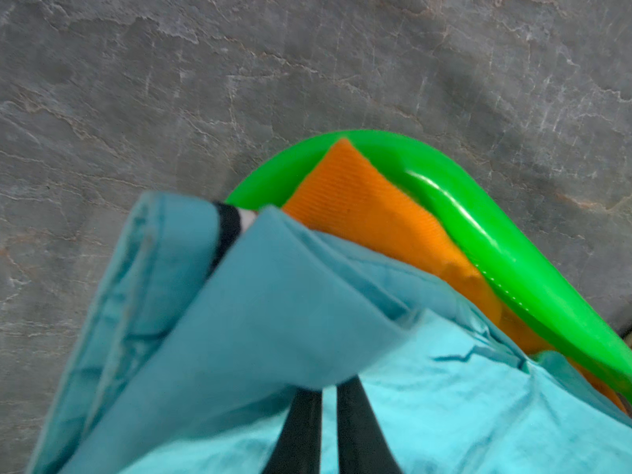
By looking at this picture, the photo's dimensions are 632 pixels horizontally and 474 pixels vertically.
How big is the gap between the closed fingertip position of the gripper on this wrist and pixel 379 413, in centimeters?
6.0

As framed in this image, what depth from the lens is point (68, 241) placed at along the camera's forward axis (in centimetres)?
16.8

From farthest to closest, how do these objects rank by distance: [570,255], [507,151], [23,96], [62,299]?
[570,255] > [507,151] > [62,299] > [23,96]

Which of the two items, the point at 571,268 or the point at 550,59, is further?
the point at 571,268

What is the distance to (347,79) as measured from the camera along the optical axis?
173mm

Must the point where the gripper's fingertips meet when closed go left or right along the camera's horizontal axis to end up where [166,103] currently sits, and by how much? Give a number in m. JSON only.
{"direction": "left", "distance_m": 0.090}

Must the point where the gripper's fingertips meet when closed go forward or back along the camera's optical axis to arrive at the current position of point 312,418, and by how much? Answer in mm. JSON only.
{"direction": "back", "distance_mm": 27}

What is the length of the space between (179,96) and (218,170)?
44 millimetres

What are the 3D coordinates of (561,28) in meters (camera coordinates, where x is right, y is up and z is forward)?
(0.184, 0.146, 0.192)

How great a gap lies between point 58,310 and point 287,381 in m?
0.188

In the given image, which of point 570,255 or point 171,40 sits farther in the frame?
point 570,255

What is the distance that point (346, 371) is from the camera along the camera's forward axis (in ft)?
0.276

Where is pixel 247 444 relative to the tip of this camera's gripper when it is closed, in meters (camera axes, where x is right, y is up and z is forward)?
(-0.030, -0.028, 0.012)

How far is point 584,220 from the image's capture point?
251 mm

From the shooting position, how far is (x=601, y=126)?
8.83 inches

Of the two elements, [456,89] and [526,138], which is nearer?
[456,89]

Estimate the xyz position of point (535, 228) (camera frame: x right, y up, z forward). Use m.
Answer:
(0.205, 0.008, 0.241)

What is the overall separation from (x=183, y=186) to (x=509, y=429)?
0.763ft

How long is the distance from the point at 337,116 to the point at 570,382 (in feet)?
0.661

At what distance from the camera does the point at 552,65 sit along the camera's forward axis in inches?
7.84

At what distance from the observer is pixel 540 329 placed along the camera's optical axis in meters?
0.150

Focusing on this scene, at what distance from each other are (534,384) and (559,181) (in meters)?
0.183

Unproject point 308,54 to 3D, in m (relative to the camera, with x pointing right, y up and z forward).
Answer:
(-0.005, 0.106, 0.164)

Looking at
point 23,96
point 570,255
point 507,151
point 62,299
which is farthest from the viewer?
point 570,255

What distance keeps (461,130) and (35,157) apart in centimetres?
27.6

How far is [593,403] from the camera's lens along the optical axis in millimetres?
139

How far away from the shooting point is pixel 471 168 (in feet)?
0.691
